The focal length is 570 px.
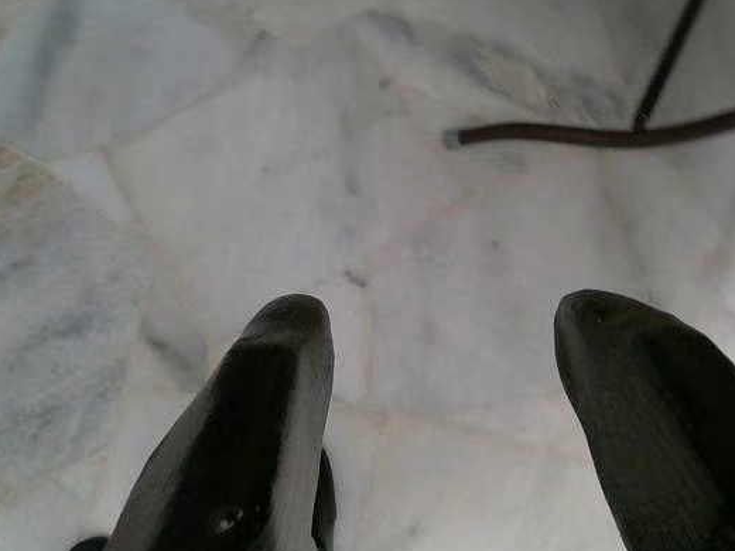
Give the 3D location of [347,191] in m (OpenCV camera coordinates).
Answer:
(-0.027, -0.111, 0.758)

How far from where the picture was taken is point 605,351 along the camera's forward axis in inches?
3.11

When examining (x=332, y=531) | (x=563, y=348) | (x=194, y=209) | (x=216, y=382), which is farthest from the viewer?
(x=194, y=209)

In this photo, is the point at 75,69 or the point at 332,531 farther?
the point at 75,69

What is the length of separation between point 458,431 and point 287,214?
35.2 cm

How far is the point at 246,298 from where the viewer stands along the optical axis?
725 millimetres

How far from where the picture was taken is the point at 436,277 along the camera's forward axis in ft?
2.36

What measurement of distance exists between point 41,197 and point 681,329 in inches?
34.28

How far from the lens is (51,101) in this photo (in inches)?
33.13

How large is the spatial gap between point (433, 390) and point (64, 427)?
453 mm

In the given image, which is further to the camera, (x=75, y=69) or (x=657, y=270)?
(x=75, y=69)

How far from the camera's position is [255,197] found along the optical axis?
0.76 m

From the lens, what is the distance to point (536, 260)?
722 mm

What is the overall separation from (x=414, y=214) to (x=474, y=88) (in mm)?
219

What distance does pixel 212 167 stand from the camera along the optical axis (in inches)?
30.78

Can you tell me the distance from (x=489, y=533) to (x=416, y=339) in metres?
0.24

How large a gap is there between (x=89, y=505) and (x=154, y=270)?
292mm

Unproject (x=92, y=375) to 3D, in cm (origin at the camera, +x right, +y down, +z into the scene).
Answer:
(-34.3, 12.5, 70.9)

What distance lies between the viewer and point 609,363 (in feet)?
0.25

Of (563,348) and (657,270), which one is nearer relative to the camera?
(563,348)

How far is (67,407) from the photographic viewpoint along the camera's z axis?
2.300 feet

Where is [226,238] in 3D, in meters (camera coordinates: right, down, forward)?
(-0.185, -0.049, 0.749)

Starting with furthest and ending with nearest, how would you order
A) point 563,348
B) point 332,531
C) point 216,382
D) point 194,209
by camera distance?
point 194,209 → point 332,531 → point 563,348 → point 216,382
